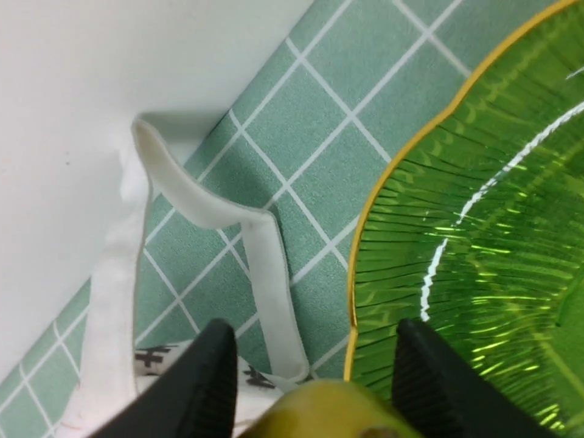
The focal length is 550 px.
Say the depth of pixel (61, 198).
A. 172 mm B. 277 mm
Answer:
B
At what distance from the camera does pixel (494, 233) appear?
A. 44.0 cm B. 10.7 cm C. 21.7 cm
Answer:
C
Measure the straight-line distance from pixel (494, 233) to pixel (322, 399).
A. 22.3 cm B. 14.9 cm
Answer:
B
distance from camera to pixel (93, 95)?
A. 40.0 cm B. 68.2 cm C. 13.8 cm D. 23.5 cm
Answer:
D
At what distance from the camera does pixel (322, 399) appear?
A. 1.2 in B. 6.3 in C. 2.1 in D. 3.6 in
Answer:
D
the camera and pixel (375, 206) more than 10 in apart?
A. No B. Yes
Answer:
A
